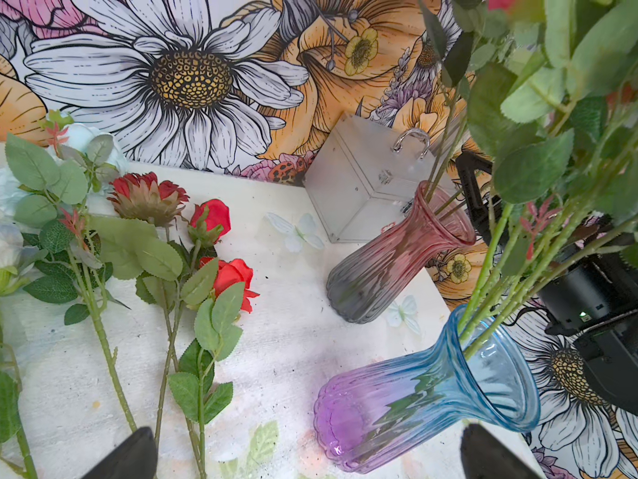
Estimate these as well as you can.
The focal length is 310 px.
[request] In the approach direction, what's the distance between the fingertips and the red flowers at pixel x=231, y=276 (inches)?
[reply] Approx. 10.1 inches.
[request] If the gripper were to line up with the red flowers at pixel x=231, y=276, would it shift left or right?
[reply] For the red flowers at pixel x=231, y=276, it's left.
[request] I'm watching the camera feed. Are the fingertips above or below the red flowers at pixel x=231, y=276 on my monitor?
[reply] In the picture, the fingertips are below the red flowers at pixel x=231, y=276.
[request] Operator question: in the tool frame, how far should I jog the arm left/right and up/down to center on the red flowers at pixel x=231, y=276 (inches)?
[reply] It's 3.7 inches to the left and 3.2 inches down in the gripper's frame.
